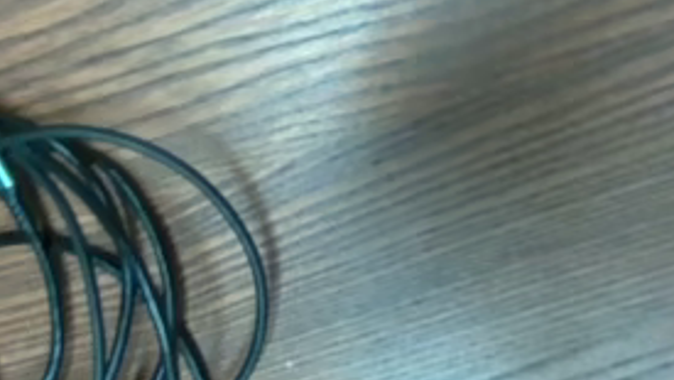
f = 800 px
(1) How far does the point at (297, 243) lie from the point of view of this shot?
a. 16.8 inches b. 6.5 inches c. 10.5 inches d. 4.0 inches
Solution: c
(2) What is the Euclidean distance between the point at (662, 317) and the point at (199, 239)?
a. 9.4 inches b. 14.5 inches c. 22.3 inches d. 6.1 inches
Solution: d
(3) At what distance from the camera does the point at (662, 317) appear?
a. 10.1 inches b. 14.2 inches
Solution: a
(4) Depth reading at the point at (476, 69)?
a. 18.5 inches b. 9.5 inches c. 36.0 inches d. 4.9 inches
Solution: b
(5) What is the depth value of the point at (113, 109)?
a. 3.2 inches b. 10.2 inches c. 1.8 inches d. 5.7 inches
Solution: b
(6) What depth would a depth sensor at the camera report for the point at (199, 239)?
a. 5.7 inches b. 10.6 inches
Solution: b
